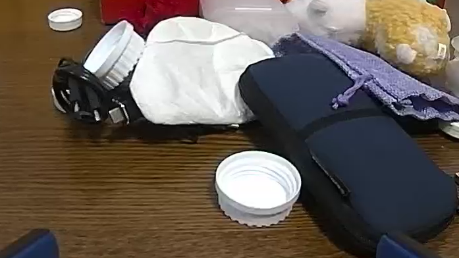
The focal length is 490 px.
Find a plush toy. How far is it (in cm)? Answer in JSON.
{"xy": [390, 26], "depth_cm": 33.1}
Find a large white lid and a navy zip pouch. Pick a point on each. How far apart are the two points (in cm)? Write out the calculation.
Large white lid: at (258, 189), depth: about 22.9 cm
Navy zip pouch: at (350, 158), depth: about 22.8 cm
Gap across the image: about 4.7 cm
Depth gap = 22.9 - 22.8 = 0.1 cm
Total distance = sqrt(gap across the image^2 + depth gap^2) = sqrt(4.7^2 + 0.1^2) = 4.7 cm
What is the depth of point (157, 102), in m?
0.257
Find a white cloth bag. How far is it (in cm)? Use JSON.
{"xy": [199, 79], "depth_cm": 28.3}
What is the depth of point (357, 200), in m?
0.212
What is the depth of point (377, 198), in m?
0.212
